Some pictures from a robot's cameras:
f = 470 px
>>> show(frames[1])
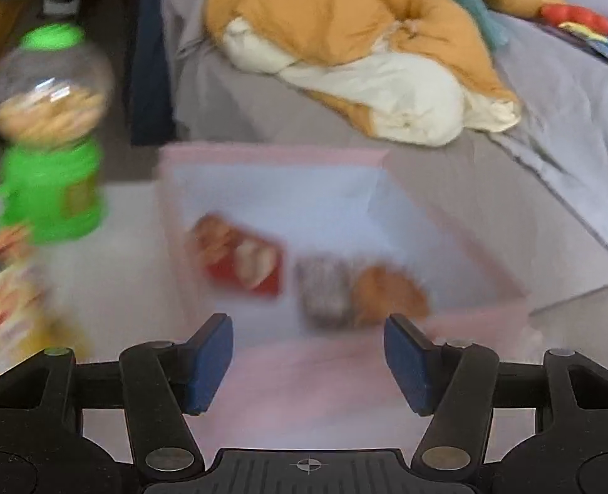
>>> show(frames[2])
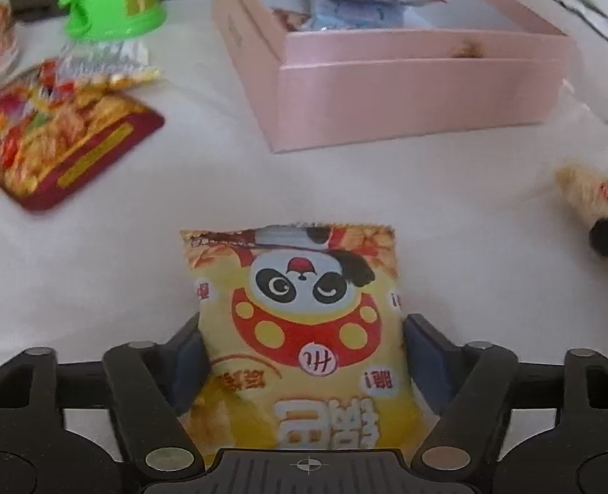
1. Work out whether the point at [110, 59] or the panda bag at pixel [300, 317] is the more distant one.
the point at [110, 59]
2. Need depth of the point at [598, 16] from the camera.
29.5in
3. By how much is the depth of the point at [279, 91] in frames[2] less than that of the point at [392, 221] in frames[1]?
7.5in
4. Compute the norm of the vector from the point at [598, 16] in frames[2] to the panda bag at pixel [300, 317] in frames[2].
39.4in
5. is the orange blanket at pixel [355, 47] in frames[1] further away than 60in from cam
no
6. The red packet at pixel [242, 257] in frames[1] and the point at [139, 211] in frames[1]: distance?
4.2in
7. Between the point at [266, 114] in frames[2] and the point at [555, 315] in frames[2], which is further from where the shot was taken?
the point at [266, 114] in frames[2]
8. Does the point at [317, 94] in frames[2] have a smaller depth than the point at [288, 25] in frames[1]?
yes
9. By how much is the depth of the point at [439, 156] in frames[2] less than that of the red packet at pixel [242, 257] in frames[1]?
2.9in
